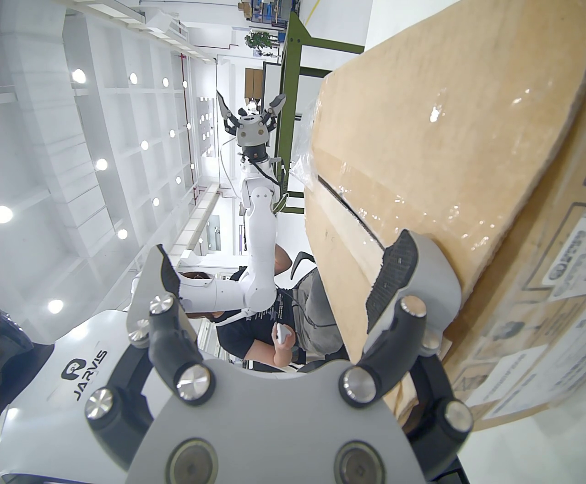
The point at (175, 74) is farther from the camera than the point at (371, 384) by 6.04 m.
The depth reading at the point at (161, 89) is 5.65 m.
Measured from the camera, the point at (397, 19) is 0.36 m away.
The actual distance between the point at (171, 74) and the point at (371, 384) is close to 8.08 m.
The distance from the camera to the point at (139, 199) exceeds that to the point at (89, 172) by 1.08 m.
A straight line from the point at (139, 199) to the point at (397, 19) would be 6.09 m long.
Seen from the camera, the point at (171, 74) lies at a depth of 5.95 m.
